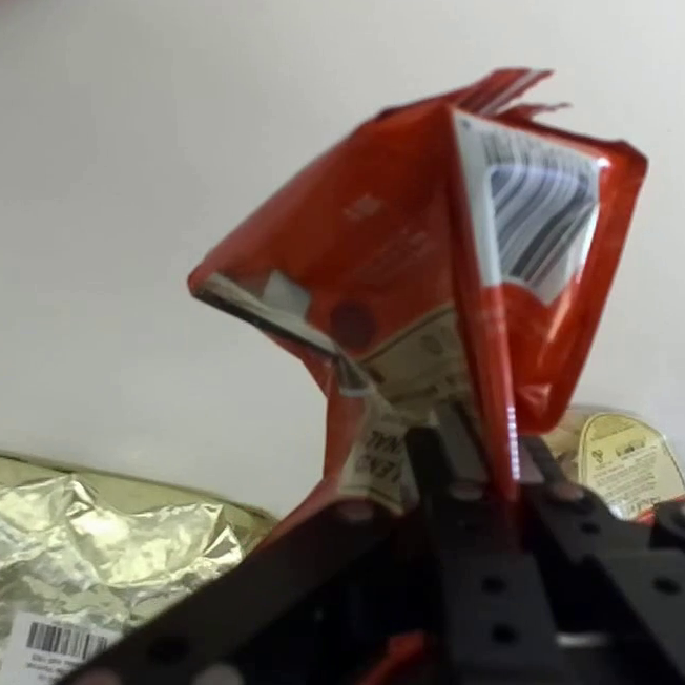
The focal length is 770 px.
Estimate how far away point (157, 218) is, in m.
0.32
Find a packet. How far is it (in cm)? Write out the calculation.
Location: (428, 272)
Edges: (375, 115), (513, 472)
Apparent span = √((513 − 375)² + (472 − 115)²) = 383 px
Physical span ≈ 6.8 cm
Distance = focal length × physical span / apparent span = 770 × 6.8 / 383 = 13.7 cm
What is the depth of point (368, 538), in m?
0.12
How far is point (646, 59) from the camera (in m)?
0.30
